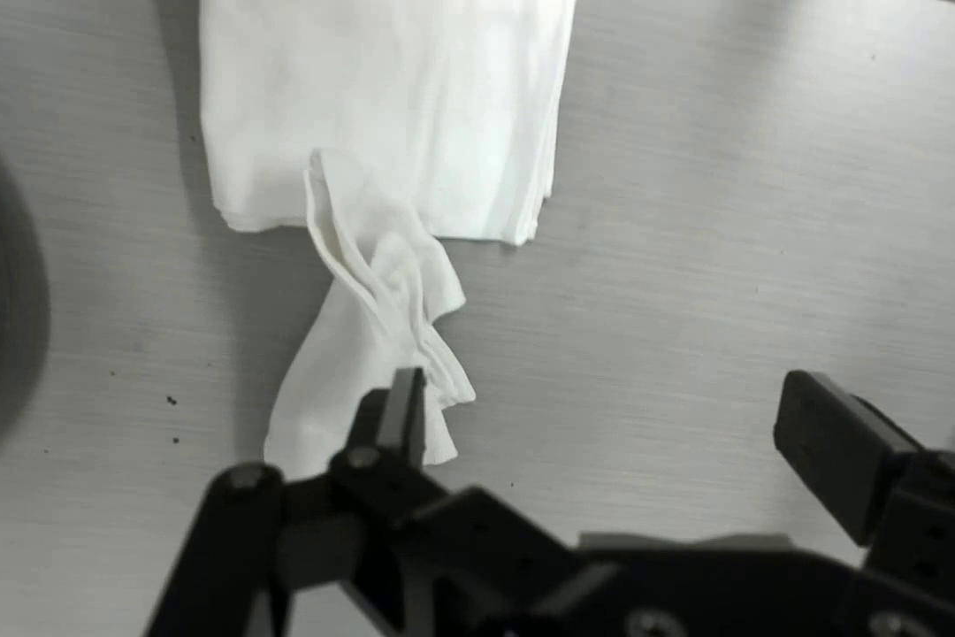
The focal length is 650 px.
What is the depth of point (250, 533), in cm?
9.4
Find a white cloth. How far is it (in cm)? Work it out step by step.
Location: (411, 82)
Opposite edges: (202, 122), (555, 122)
Size in pixels = 555 − 202 = 353 px
True size ≈ 19.0 cm
Distance = focal length × true size / size in pixels = 650 × 19.0 / 353 = 35.0 cm
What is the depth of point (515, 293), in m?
0.415
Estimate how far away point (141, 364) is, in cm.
40.2
